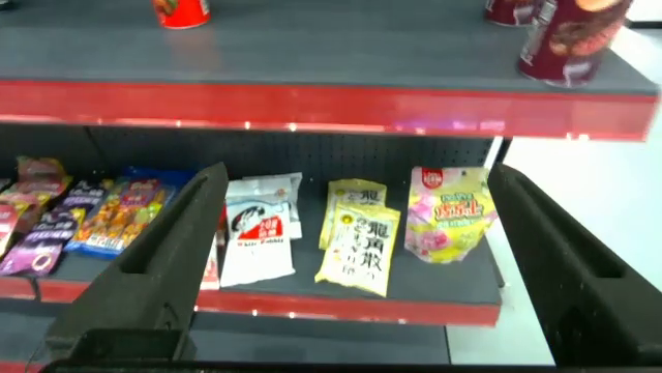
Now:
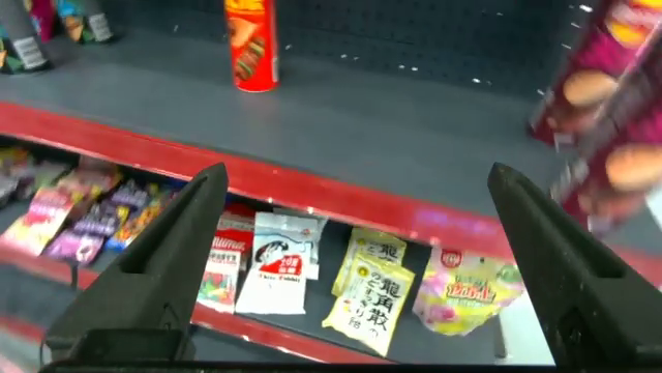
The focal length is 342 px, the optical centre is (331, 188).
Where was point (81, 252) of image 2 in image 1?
[37, 262]
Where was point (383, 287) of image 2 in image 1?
[370, 230]
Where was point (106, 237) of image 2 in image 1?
[64, 242]
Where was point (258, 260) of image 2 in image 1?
[235, 230]
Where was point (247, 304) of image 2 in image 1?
[232, 275]
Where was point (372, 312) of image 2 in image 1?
[364, 256]
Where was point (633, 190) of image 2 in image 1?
[607, 13]
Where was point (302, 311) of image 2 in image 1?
[291, 270]
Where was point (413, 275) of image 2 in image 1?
[398, 213]
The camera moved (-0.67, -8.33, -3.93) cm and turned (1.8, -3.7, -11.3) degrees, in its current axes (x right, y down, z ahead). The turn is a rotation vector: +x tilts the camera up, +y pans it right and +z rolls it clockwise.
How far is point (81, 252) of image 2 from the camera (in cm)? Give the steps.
Match in image 1: (37, 262)
Lens distortion: small
Without the rotation = (37, 262) rotated by (-1.8, 3.7, 11.3) degrees = (63, 215)
Shift in y = 215 - 252 = -37 px
Pixels from centre = 215 - 188 = 27 px
Depth = (focal length × move down - pixels from centre × move ahead) / shift = (342 × (-8.33) - 27 × (-3.93)) / (-37) = (-2848.86 - (-106.11)) / (-37) = -2742.75 / (-37) = 74.1 cm
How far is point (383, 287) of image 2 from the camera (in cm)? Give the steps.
Match in image 1: (370, 230)
Lens distortion: small
Without the rotation = (370, 230) rotated by (-1.8, 3.7, 11.3) degrees = (382, 250)
Shift in y = 250 - 287 = -37 px
Pixels from centre = 250 - 188 = 62 px
Depth = (focal length × move down - pixels from centre × move ahead) / shift = (342 × (-8.33) - 62 × (-3.93)) / (-37) = (-2848.86 - (-243.66)) / (-37) = -2605.2 / (-37) = 70.4 cm
